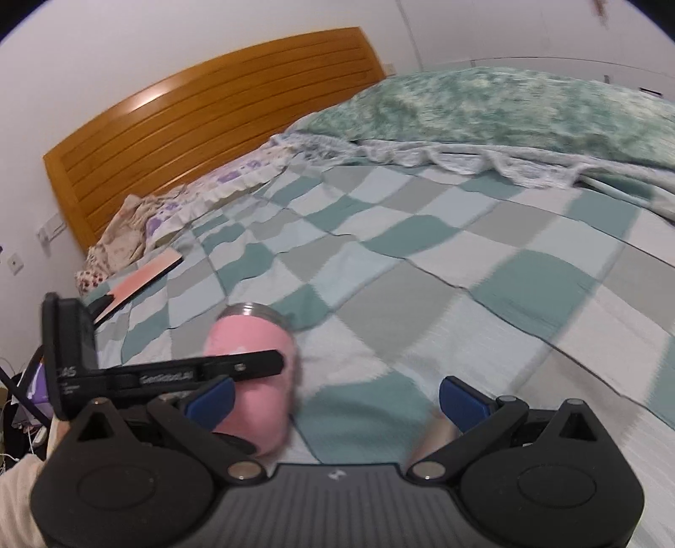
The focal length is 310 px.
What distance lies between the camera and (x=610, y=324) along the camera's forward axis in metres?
0.20

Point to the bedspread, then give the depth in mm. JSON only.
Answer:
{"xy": [422, 274], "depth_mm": 326}

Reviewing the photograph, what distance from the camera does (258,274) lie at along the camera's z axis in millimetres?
453

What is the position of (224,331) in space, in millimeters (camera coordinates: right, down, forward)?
(-97, 23, 248)

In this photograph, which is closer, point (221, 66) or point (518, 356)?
point (518, 356)

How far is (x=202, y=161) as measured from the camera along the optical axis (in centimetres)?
113.1

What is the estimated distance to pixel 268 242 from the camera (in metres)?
0.53

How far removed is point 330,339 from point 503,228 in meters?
0.25

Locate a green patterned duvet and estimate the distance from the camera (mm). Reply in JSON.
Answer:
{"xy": [506, 110], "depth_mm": 515}

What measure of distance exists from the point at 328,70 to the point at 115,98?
3.418 ft

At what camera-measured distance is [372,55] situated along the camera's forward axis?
1.36 metres

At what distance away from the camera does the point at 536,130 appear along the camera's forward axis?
436 millimetres

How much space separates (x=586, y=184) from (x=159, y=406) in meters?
0.56

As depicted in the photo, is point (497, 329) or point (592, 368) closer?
point (592, 368)

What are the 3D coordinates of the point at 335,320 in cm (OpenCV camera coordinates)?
(-0.6, 1.7, 31.5)

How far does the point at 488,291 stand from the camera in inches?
10.81

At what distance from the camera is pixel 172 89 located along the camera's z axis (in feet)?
3.14

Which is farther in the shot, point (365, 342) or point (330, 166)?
point (330, 166)

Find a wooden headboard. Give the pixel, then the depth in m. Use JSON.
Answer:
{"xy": [211, 110], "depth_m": 1.076}

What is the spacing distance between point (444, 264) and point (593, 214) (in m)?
0.23
